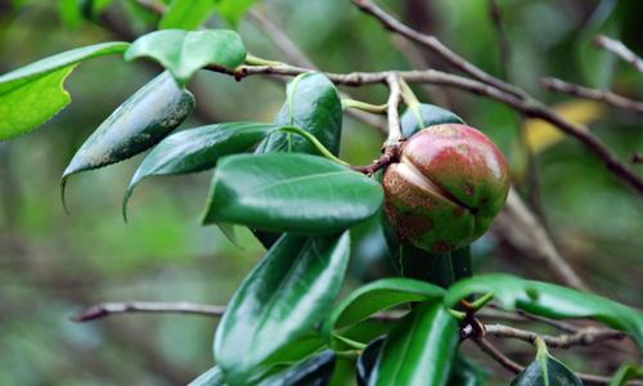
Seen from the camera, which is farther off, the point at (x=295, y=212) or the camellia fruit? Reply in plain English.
Comparing the point at (x=295, y=212) with the camellia fruit, the object at greater depth is the camellia fruit.
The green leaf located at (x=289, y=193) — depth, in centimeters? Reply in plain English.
The camera depth at the green leaf located at (x=289, y=193) is 22.2 centimeters.
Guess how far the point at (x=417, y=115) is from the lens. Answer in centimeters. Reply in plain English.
The point at (x=417, y=115) is at a depth of 30.8 centimeters.
